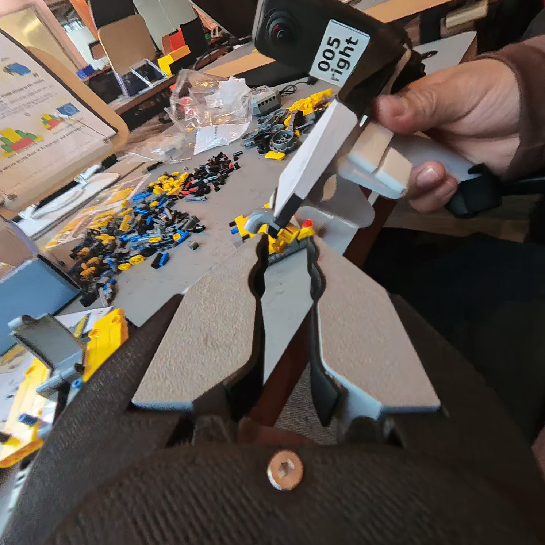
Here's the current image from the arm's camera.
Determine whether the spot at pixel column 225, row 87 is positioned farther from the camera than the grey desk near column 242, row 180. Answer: yes
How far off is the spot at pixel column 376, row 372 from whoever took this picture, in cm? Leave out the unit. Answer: 7.0
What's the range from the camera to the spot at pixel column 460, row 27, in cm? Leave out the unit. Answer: 52.9
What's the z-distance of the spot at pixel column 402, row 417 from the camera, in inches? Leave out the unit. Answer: 2.4
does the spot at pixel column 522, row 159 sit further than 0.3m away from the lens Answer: no
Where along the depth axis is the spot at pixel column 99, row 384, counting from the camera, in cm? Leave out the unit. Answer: 7.1
